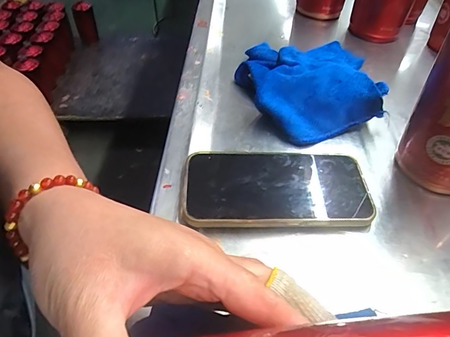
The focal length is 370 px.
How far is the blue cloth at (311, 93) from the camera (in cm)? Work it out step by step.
Edge pixels: (238, 85), (388, 86)
Actual span parallel to the image plane: about 17.3 cm
Span in the image = sqrt((388 - 238)^2 + (86 - 85)^2) = 150 px
Distance from the camera = focal length * actual span / span in the image = 370 * 17.3 / 150 = 42.7 cm
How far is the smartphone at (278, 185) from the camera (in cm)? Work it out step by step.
Edge pixels: (181, 194), (370, 194)
Actual span parallel to the image plane: about 16.5 cm
Span in the image = 370 - 181 = 189 px
Distance from the camera = focal length * actual span / span in the image = 370 * 16.5 / 189 = 32.3 cm
